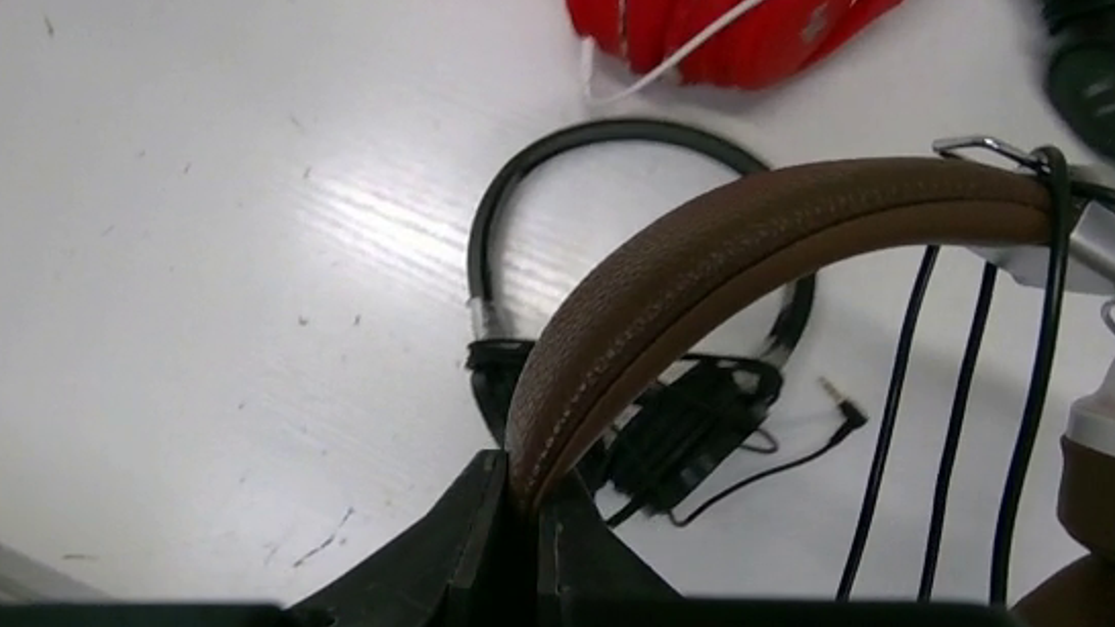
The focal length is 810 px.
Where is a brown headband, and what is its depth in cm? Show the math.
Location: (772, 227)
Opposite edges: (512, 409), (978, 163)
Apparent size = √((978 − 512)² + (409 − 163)²) = 527 px
Physical size ≈ 7.8 cm
Distance = focal length × physical size / apparent size = 810 × 7.8 / 527 = 12.0 cm
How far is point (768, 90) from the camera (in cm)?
35.9
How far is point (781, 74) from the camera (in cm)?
32.7
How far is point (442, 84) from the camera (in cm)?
36.6
